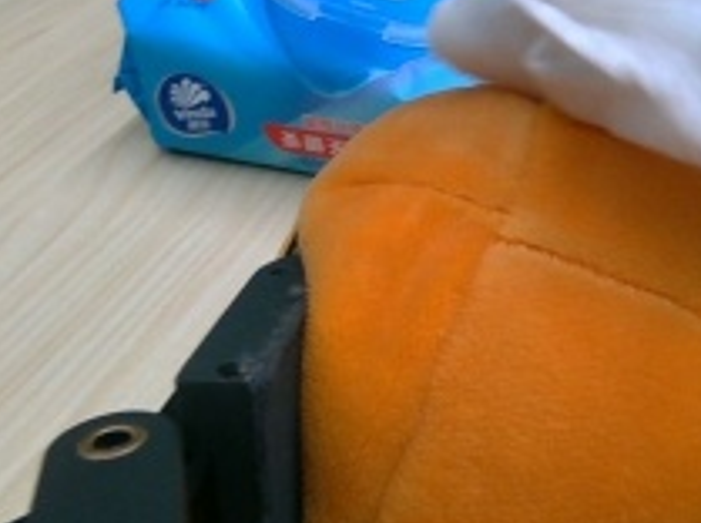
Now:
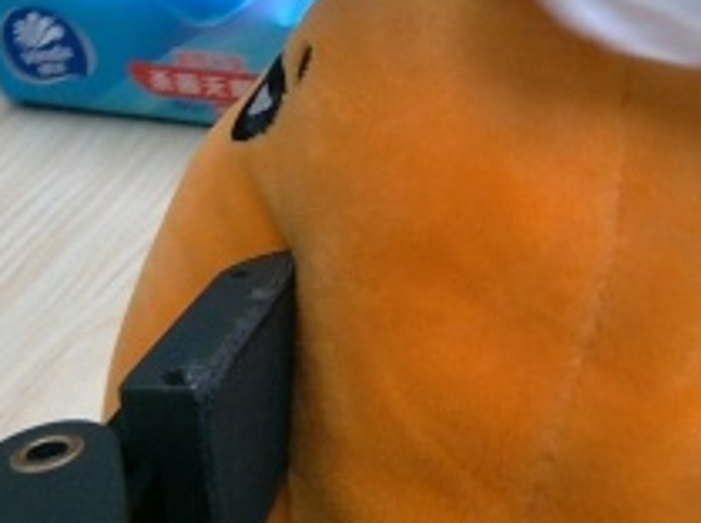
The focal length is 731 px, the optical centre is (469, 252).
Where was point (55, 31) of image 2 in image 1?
[203, 95]
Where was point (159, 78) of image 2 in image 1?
[289, 138]
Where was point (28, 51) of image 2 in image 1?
[180, 110]
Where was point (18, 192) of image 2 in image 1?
[166, 234]
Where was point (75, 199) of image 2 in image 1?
[213, 244]
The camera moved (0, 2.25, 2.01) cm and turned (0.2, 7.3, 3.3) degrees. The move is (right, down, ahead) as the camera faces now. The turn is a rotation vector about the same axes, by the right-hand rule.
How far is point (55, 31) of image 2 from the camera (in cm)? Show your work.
Same point in image 1: (203, 95)
Lens distortion: small
With the camera's turn undone = (203, 95) rotated by (-0.2, -7.3, -3.3) degrees = (83, 108)
Disparity in y = 108 − 31 = 77 px
Pixels from centre = 108 − 252 = -144 px
Depth = (focal length × move down − pixels from centre × move ahead) / disparity = (731 × 2.25 − (-144) × 2.01) / 77 = (1644.75 − (-289.44)) / 77 = 1934.19 / 77 = 25.1 cm
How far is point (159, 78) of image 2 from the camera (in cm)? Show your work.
Same point in image 1: (289, 138)
Lens distortion: small
With the camera's turn undone = (289, 138) rotated by (-0.2, -7.3, -3.3) degrees = (180, 150)
Disparity in y = 150 − 78 = 72 px
Pixels from centre = 150 − 252 = -102 px
Depth = (focal length × move down − pixels from centre × move ahead) / disparity = (731 × 2.25 − (-102) × 2.01) / 72 = (1644.75 − (-205.02)) / 72 = 1849.77 / 72 = 25.7 cm
